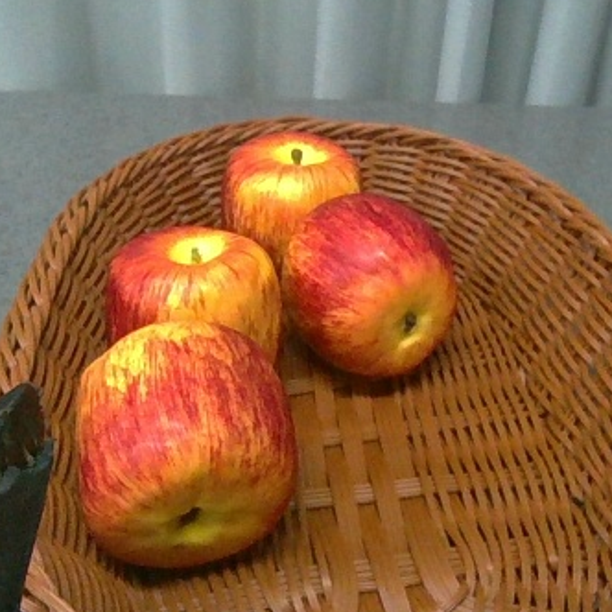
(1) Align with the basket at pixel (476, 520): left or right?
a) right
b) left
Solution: a
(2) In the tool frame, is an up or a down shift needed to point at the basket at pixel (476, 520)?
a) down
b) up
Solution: a
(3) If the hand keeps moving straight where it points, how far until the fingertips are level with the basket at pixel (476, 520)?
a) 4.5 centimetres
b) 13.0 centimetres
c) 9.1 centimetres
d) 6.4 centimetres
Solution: c
